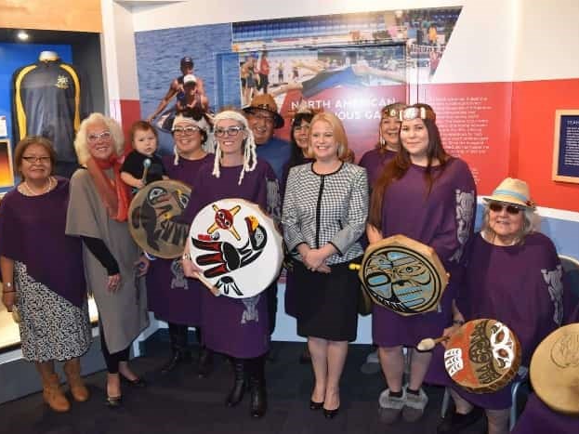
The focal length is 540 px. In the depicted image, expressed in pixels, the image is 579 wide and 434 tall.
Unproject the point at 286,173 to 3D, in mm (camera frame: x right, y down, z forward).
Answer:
(-18, -287, 3519)

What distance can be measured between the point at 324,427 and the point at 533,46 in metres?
2.53

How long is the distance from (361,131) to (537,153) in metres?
1.21

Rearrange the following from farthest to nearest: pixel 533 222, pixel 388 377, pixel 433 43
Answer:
pixel 433 43 > pixel 388 377 > pixel 533 222

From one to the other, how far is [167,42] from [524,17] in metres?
2.50

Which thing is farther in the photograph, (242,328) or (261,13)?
(261,13)

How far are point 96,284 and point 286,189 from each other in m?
1.26

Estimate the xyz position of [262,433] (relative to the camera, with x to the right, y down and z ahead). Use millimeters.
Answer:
(-149, 1193, 2952)

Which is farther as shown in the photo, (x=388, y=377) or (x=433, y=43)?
(x=433, y=43)

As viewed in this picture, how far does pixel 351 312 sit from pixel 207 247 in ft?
2.75

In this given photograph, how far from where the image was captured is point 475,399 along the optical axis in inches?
100

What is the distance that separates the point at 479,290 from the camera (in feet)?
8.43

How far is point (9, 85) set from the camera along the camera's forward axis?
12.3 feet

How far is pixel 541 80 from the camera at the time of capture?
3.18m

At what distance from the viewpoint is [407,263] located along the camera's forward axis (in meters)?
2.48

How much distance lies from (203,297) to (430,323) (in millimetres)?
1251

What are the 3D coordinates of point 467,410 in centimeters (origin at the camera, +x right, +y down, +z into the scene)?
(96, 104, 290)

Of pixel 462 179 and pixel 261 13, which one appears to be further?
pixel 261 13

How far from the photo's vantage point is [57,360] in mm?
3208

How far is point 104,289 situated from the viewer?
123 inches

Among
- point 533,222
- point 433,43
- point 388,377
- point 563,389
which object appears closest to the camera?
point 563,389

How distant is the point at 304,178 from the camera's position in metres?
2.84

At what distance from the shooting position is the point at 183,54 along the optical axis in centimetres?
410
